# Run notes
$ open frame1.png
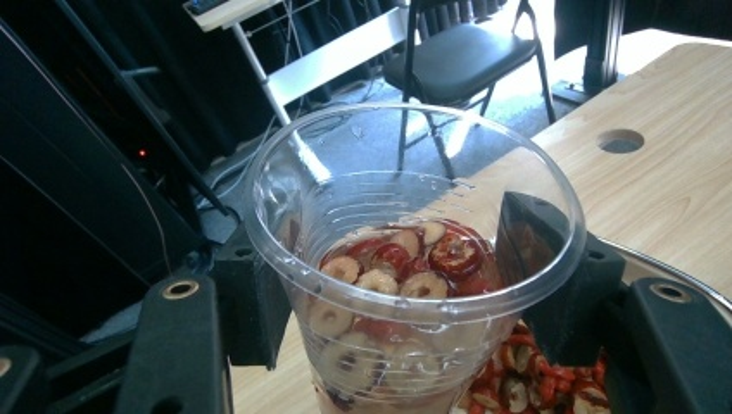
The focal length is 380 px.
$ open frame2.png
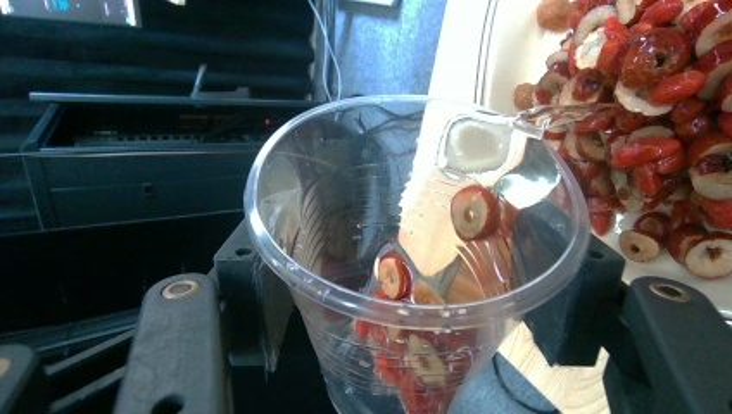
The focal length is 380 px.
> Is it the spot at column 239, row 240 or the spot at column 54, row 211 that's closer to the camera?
The spot at column 239, row 240
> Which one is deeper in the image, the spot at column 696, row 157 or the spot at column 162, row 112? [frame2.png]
The spot at column 162, row 112
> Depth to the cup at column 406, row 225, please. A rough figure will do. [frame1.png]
Roughly 5 inches
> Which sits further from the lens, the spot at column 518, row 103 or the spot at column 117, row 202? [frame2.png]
The spot at column 117, row 202
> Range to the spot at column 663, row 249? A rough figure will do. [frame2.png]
Roughly 5 inches
